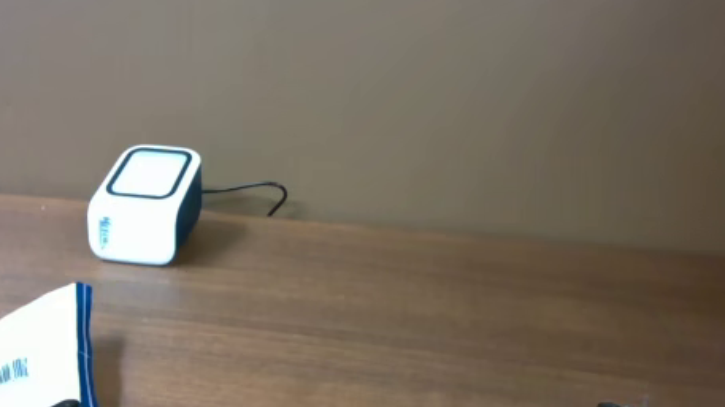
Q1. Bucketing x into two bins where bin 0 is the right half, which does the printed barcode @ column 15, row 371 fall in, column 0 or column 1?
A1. column 1

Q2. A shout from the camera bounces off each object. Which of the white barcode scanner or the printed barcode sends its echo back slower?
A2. the white barcode scanner

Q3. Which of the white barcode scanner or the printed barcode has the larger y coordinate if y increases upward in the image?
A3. the white barcode scanner

